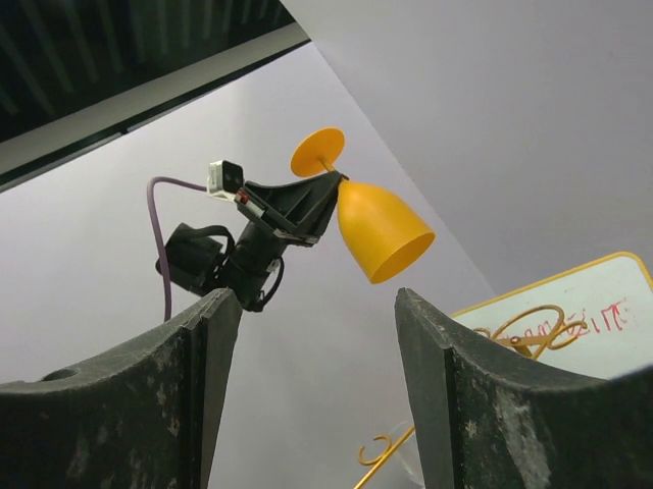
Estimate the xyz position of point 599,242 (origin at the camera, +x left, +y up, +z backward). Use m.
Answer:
(-0.459, 0.008, -0.673)

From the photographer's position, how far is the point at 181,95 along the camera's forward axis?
254.7 cm

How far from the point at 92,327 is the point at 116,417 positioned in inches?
30.08

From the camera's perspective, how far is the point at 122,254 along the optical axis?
2.463 feet

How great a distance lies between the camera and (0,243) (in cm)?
69.7

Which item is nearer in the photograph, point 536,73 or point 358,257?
point 358,257

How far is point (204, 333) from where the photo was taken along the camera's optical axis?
110 millimetres

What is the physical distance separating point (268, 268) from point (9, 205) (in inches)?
22.09

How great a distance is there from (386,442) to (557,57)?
2.455 feet

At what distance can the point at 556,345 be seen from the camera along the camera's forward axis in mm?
661

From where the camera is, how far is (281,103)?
903 mm

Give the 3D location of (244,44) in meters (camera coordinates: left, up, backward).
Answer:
(0.586, 1.398, -2.729)

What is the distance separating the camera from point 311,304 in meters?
0.836

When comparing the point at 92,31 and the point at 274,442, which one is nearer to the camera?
the point at 274,442

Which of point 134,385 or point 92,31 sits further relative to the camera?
point 92,31

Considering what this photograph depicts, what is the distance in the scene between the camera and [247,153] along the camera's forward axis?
85.8 cm

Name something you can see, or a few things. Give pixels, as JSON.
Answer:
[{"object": "raised wine glass", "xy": [383, 229]}]

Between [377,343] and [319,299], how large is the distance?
0.520ft
